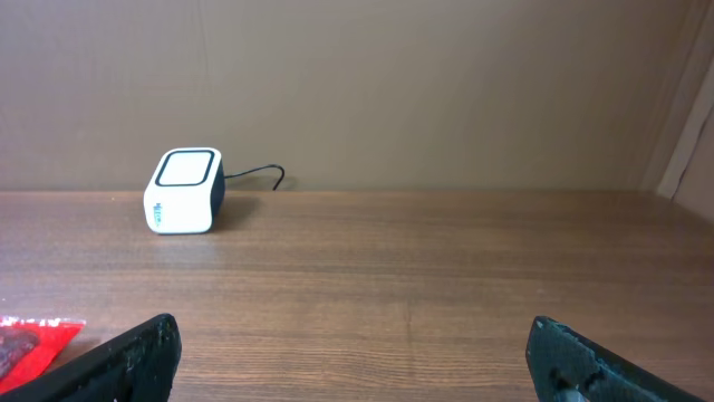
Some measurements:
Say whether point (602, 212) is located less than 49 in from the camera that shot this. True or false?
true

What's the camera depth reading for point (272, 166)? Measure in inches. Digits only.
24.8

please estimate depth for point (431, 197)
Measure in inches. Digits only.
23.7

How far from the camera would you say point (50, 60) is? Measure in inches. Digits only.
21.9

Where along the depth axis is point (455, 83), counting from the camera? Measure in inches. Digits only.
22.2

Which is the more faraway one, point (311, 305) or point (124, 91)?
point (124, 91)

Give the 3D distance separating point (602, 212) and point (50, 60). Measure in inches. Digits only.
34.7

